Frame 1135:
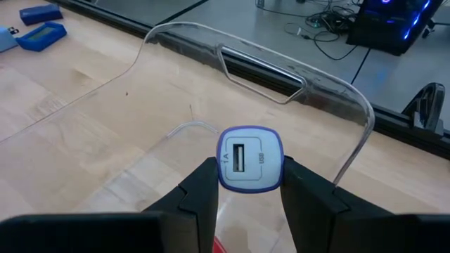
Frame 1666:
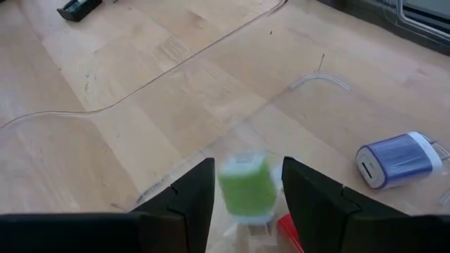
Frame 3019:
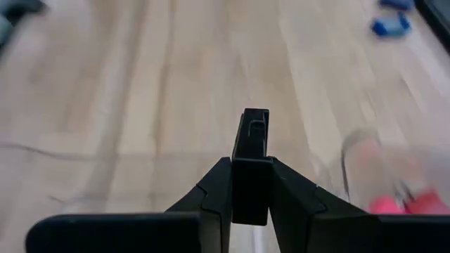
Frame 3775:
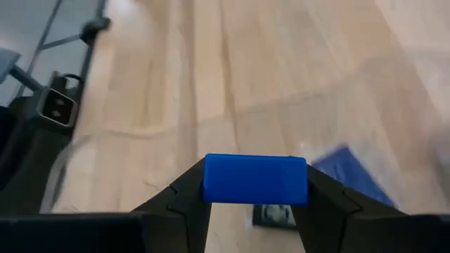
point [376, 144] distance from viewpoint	20.6 cm
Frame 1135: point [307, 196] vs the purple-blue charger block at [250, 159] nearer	point [307, 196]
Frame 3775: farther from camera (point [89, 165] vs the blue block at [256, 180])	point [89, 165]
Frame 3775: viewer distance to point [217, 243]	20.8 cm
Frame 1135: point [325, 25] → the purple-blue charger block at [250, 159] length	243.5 cm
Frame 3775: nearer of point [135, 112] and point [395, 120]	point [395, 120]
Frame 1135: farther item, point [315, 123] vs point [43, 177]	point [315, 123]
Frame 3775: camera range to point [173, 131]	27.0 cm
